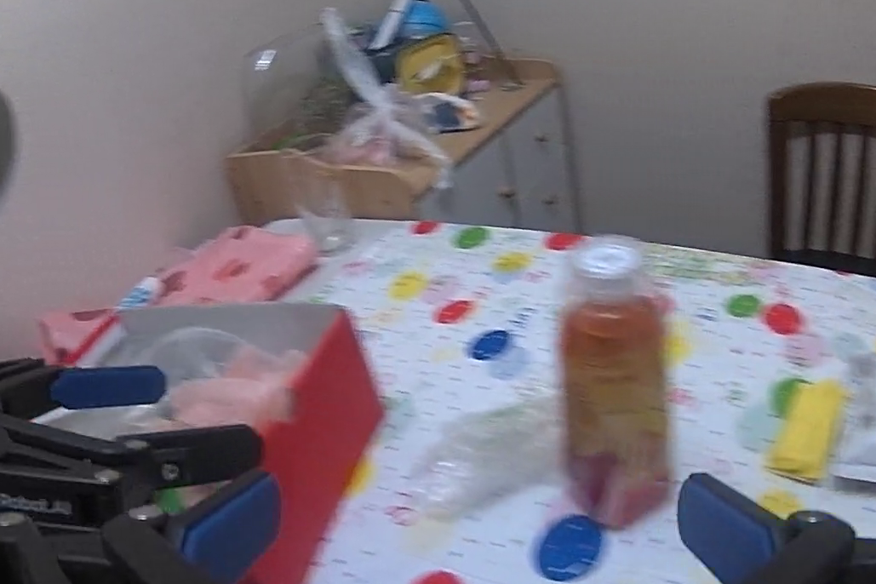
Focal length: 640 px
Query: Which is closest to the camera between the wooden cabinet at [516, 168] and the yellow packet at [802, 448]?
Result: Closer: the yellow packet
